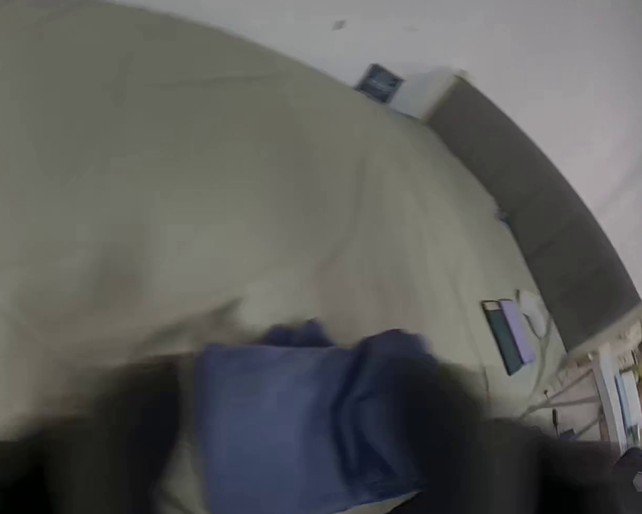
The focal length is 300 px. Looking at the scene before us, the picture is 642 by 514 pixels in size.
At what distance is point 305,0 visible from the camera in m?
0.739

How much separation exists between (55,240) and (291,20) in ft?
3.391

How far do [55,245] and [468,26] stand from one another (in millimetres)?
1383

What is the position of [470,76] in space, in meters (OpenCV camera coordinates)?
(0.691, -0.780, 1.056)

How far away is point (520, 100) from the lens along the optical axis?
3.830 feet

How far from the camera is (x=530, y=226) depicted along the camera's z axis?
854mm

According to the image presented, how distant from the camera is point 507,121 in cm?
96.5

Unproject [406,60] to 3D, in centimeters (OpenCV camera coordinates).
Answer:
(36.0, -77.3, 98.2)

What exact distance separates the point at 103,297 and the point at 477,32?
1.413 m

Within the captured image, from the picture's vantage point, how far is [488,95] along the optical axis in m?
1.143

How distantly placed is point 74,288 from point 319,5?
42.50 inches

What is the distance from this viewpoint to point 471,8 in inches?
30.39

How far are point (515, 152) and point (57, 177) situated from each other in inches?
50.15

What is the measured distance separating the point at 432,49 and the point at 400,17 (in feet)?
0.665

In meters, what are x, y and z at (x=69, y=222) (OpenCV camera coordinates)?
(-0.195, -0.022, 0.173)

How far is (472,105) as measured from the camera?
1102 mm

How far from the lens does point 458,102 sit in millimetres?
1156

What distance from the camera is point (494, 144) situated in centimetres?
100.5
